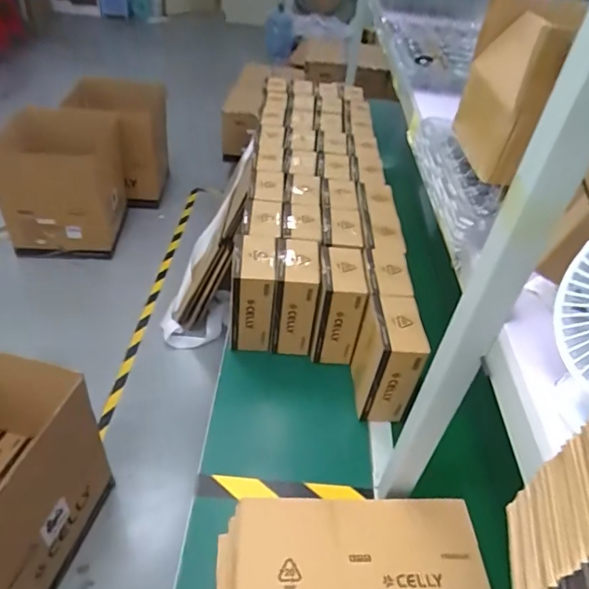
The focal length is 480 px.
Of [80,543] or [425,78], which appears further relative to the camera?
[80,543]

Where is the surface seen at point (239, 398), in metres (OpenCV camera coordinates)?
(-0.134, 0.255, 1.184)

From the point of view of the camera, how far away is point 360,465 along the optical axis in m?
1.13

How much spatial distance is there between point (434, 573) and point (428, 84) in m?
0.97

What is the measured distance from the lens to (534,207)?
41.3 centimetres

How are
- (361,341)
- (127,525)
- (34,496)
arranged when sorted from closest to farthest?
(361,341) → (34,496) → (127,525)

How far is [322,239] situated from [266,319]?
21.3 centimetres

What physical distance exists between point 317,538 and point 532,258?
0.47m

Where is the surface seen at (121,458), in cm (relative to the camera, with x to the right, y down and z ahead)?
(-61.7, 58.6, 172.7)

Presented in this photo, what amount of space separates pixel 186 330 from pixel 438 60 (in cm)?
157.5

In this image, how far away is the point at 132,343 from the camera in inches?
86.56

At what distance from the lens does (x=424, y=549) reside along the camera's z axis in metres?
0.68

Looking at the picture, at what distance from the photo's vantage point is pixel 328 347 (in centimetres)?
103.0

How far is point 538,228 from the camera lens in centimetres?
42.5

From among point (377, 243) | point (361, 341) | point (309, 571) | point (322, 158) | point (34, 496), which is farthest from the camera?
point (322, 158)

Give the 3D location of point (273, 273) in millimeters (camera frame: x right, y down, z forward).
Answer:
(-42, -40, 944)

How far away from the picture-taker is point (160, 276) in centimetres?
260.8

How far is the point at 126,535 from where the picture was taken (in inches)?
59.54

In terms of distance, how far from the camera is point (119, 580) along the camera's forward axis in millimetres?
1422

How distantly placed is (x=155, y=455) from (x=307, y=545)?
1221mm

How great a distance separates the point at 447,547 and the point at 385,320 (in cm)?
35.5

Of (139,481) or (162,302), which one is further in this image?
(162,302)

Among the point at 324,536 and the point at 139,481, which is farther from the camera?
the point at 139,481
